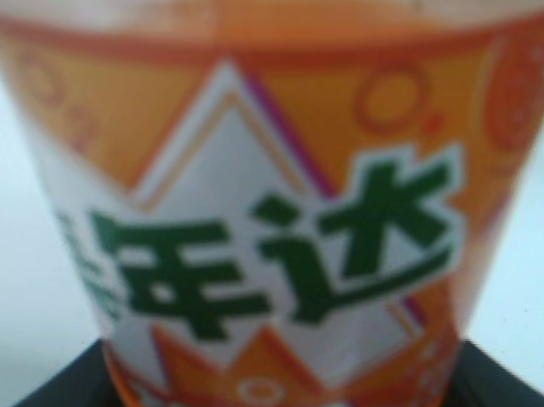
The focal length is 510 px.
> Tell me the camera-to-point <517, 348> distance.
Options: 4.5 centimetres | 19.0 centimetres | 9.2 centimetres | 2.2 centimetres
19.0 centimetres
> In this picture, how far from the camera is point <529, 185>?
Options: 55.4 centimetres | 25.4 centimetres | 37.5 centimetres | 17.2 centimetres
25.4 centimetres
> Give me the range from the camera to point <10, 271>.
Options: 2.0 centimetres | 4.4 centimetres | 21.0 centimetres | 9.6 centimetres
21.0 centimetres
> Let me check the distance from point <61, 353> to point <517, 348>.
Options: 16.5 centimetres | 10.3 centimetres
16.5 centimetres
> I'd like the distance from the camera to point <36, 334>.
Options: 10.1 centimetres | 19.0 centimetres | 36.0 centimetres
19.0 centimetres
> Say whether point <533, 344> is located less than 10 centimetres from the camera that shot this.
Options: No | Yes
No
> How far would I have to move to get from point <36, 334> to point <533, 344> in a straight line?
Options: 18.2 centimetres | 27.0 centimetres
18.2 centimetres
